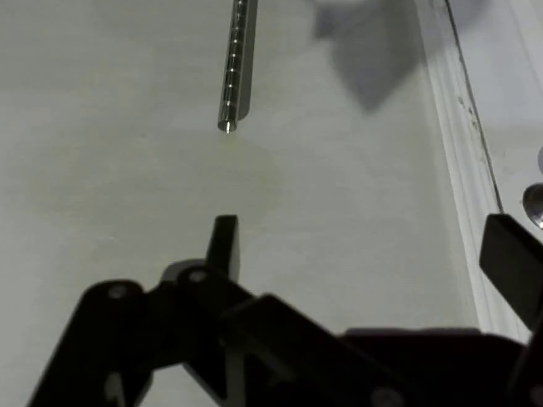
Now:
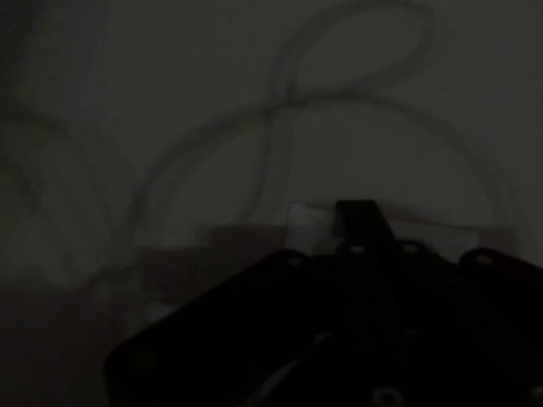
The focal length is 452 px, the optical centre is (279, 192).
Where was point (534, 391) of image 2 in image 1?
on the gripper
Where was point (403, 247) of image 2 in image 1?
on the gripper
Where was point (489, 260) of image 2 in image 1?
on the gripper
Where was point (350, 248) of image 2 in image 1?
on the gripper
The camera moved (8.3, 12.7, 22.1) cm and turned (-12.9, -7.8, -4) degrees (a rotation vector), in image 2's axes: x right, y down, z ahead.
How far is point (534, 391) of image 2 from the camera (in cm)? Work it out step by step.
In image 1: it moves with the camera, so can't triangulate
Depth: about 7.1 cm
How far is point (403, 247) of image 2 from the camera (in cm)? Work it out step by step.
In image 1: it moves with the camera, so can't triangulate
Depth: about 13.0 cm
